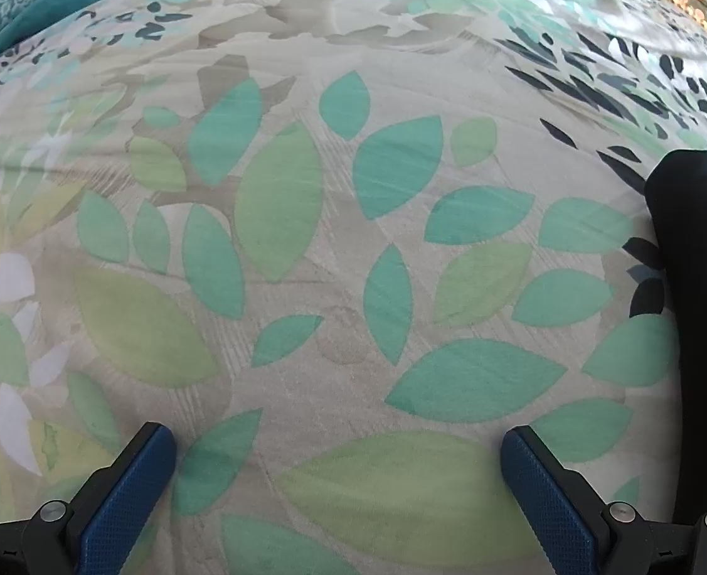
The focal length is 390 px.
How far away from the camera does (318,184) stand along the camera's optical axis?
0.459 ft

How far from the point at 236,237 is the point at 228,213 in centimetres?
1.2

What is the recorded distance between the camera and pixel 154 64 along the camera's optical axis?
182 millimetres

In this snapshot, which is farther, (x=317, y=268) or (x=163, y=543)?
(x=317, y=268)

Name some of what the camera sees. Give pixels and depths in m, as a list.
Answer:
- bedspread (278, 292): 0.119 m

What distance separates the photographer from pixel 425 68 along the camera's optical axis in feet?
0.613

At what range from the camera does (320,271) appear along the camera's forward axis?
0.404 feet

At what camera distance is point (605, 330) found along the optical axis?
118 mm

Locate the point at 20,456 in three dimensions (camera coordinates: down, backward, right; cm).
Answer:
(5.4, -8.4, -11.1)

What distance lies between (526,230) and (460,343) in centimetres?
5.6

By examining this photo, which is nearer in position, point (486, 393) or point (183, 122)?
point (486, 393)

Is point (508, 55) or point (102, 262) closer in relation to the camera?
point (102, 262)

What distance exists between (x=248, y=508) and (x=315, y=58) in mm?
207

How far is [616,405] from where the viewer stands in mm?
106

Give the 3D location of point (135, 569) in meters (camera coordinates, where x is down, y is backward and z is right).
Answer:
(0.077, -0.073, -0.060)

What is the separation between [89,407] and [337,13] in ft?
0.877

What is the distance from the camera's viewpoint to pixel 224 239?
0.127m

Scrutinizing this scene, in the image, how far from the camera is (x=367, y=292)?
12.0 centimetres
